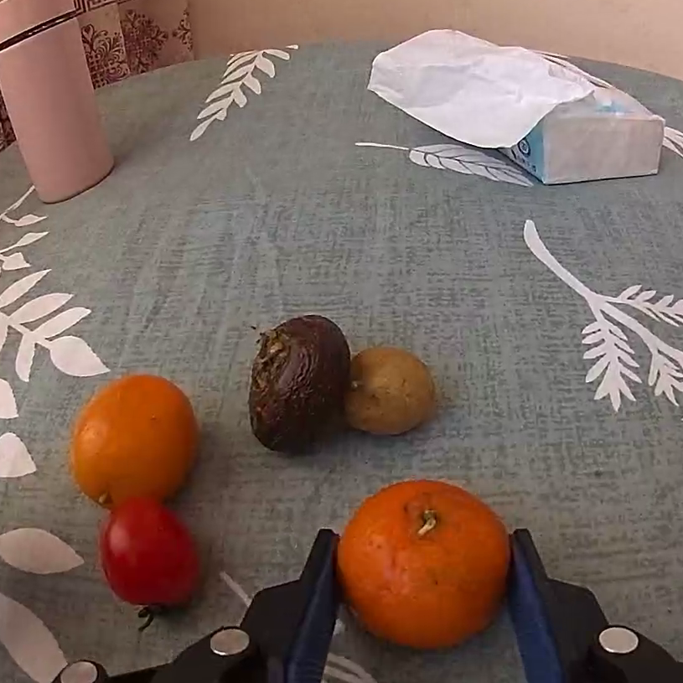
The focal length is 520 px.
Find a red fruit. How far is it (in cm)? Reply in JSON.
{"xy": [147, 553], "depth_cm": 10.9}
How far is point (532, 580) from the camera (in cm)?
9.9
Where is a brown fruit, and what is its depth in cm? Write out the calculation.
Position in the image: (390, 398)
Endpoints: (390, 347), (390, 434)
Size in the image = 434 − 347 = 87 px
Actual size ≈ 2.5 cm
Distance from the camera = focal length × actual size / size in the image = 520 × 2.5 / 87 = 14.9 cm
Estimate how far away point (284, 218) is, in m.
0.230
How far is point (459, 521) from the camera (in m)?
0.107
